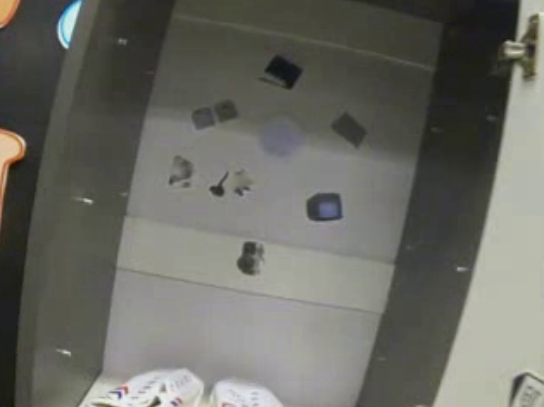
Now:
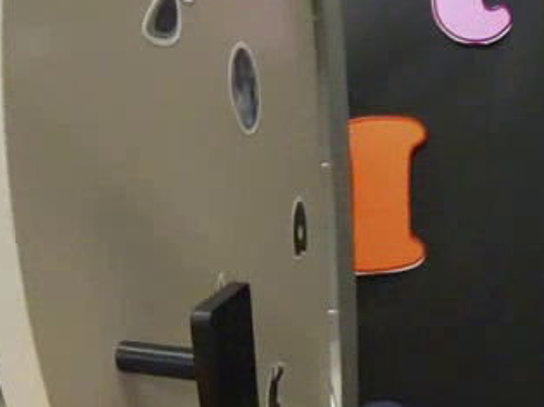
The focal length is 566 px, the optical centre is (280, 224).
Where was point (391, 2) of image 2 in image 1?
hidden
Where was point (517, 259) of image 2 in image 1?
hidden
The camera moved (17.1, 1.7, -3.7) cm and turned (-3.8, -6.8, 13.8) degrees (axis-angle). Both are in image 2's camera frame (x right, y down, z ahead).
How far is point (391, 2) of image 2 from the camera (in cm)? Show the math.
In image 1: hidden, so can't triangulate
Depth: about 88.0 cm
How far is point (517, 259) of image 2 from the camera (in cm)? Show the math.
In image 1: hidden, so can't triangulate
Depth: about 93.2 cm
